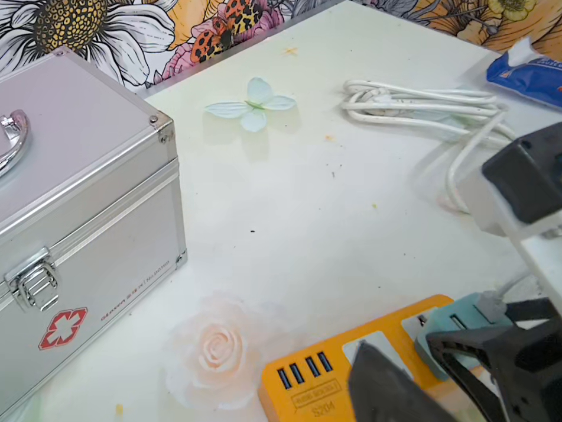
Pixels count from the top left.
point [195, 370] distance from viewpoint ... 12.9 in
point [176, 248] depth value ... 13.9 in
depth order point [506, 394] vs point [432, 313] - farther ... point [432, 313]
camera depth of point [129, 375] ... 12.4 in
